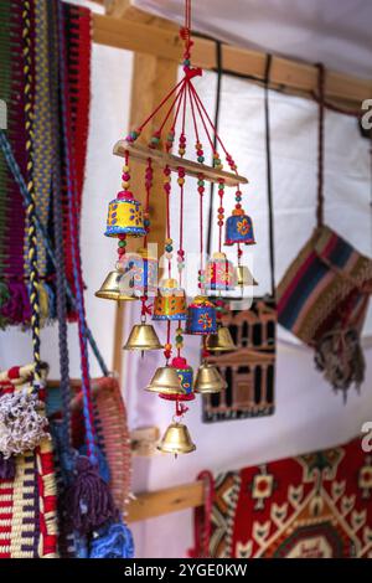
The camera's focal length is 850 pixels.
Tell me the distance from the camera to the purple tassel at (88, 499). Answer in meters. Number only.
1.35
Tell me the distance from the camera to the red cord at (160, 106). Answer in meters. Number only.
1.17
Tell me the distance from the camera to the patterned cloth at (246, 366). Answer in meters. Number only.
1.74
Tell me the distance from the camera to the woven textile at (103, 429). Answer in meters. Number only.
1.49
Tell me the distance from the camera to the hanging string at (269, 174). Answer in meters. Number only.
1.72
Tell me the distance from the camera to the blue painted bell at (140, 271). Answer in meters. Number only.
1.10
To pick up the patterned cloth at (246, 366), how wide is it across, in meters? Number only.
0.14
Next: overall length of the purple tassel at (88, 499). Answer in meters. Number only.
0.12
